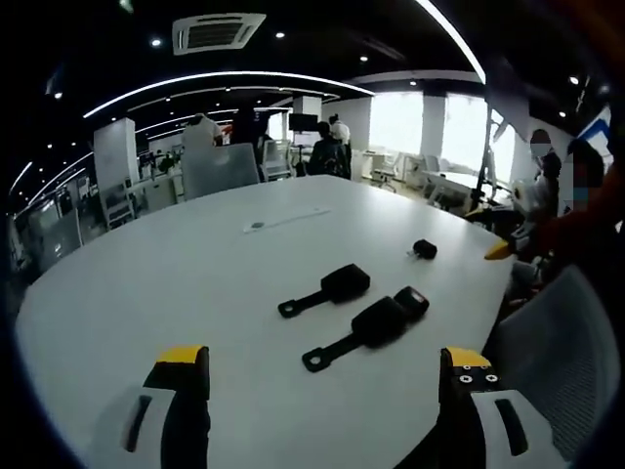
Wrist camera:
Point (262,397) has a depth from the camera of 18.4 cm.
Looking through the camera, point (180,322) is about 26.2 cm away.
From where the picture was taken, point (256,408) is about 17.0 cm away.
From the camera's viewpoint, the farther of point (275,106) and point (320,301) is point (275,106).
